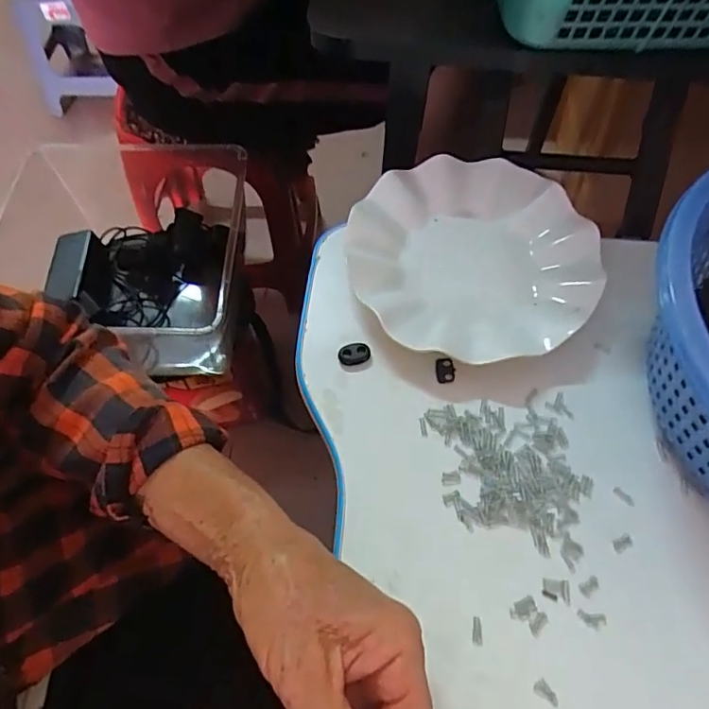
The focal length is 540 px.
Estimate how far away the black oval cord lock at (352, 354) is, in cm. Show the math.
Opposite edges: (337, 354), (370, 354)
True size ≈ 2.3 cm
Size in pixels = 370 − 337 = 33 px
Depth = focal length × true size / size in pixels = 540 × 2.3 / 33 = 37.6 cm
